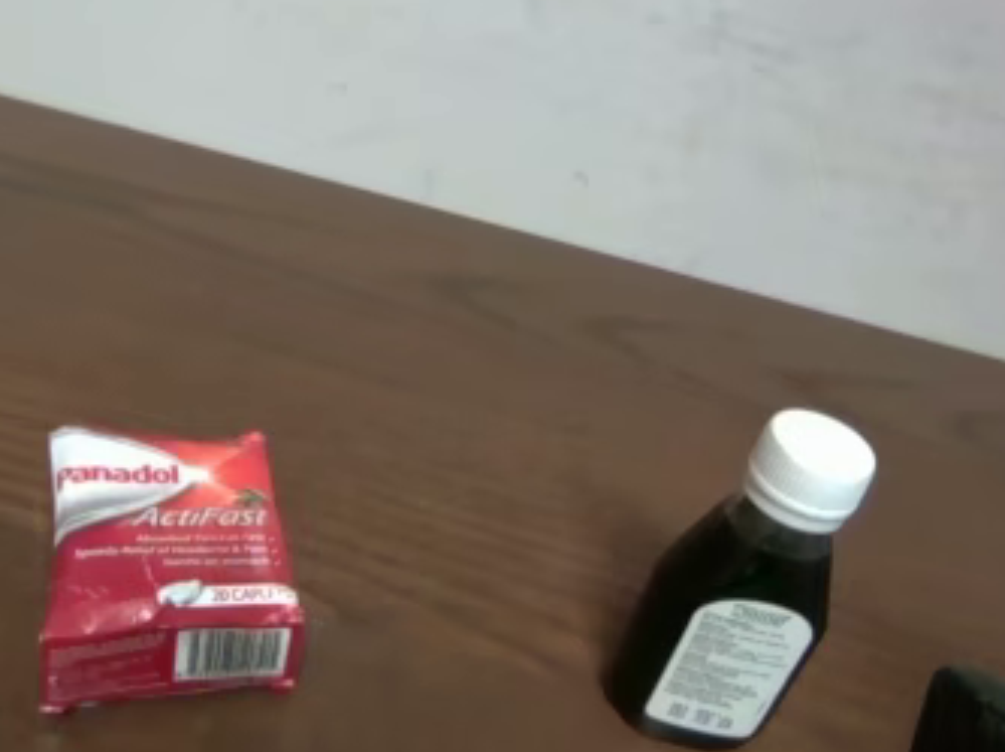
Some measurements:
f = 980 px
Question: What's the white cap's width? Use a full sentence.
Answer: The white cap is roughly 30 mm across.

